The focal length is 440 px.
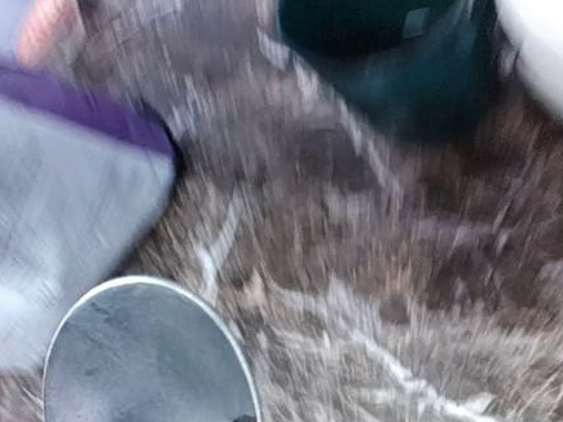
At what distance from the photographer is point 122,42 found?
1.399ft

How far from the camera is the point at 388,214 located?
22.0cm

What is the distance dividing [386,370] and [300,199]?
4.13 inches

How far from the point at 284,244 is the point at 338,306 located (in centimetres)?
4.9

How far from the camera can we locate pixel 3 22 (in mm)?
568

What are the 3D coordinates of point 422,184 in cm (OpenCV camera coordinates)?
(7.0, -1.3, 21.3)

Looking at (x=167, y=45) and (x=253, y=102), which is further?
(x=167, y=45)

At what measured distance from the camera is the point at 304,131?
262 millimetres

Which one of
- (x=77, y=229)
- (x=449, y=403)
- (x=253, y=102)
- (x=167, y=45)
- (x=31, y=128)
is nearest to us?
(x=449, y=403)

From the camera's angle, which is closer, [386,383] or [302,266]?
[386,383]

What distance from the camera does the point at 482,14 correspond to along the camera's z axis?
14.4 cm

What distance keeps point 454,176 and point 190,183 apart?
0.179 meters

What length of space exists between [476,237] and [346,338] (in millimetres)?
81

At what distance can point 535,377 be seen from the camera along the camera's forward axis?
16.0cm

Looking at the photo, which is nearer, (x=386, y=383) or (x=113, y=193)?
(x=386, y=383)

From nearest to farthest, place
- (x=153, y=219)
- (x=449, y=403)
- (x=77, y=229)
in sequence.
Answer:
(x=449, y=403) → (x=77, y=229) → (x=153, y=219)

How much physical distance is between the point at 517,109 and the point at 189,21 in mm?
285

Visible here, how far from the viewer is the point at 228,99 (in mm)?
307

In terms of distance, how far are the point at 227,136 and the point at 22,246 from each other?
152mm

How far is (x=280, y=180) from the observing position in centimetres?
26.3

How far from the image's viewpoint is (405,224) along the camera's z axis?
21.3 centimetres

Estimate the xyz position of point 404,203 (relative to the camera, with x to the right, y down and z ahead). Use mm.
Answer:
(61, -4, 216)

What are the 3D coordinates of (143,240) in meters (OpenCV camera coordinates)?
(-0.103, 0.022, 0.319)
